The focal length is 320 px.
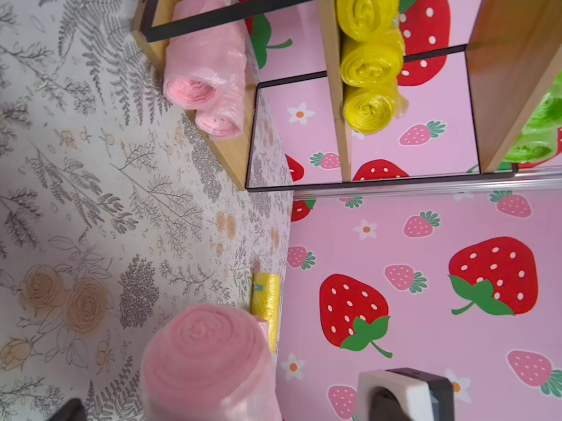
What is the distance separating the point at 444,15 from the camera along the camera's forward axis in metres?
0.594

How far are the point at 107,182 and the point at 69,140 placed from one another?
0.042 meters

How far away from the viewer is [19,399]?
163 millimetres

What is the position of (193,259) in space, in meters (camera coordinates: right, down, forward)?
(-0.106, 0.056, 0.366)

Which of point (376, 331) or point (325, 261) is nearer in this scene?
point (376, 331)

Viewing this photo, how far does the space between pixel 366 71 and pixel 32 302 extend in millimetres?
317

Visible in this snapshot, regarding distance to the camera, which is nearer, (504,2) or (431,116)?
(504,2)

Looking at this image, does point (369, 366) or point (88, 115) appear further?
point (369, 366)

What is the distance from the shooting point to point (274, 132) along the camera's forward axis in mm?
730

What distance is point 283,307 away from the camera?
83.1cm

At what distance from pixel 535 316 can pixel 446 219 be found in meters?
0.254

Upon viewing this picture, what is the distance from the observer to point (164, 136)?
32.1 centimetres

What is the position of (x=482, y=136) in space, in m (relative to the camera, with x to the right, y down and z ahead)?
(0.253, -0.087, 0.460)

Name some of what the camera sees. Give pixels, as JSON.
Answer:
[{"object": "pink trash-bag roll", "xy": [209, 367]}]

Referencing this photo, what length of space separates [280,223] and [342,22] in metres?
0.508

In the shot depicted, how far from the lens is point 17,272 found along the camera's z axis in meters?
0.167

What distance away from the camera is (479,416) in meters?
0.662

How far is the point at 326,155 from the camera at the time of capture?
0.860 m
